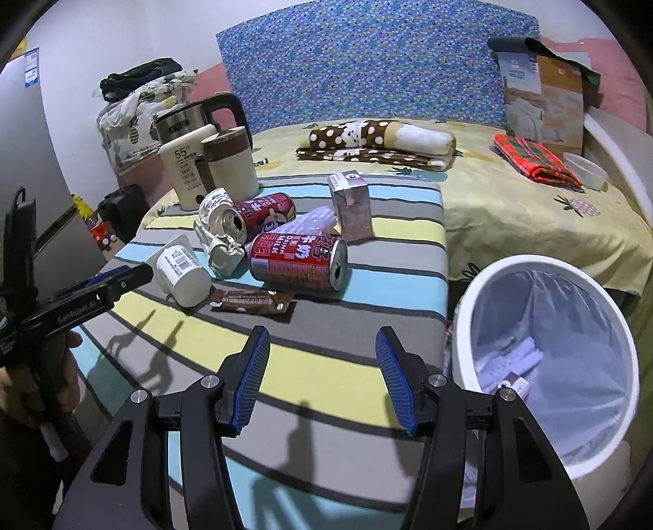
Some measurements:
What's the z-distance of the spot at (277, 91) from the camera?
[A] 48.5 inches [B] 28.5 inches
[A] 48.5 inches

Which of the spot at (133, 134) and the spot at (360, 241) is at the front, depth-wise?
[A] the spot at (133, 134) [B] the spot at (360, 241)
[B] the spot at (360, 241)

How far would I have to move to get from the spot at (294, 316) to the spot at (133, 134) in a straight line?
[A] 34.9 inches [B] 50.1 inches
[B] 50.1 inches

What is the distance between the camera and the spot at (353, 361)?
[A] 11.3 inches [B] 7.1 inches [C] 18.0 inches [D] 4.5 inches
[B] 7.1 inches

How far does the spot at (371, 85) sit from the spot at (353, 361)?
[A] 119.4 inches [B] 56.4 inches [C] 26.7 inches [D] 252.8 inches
[B] 56.4 inches

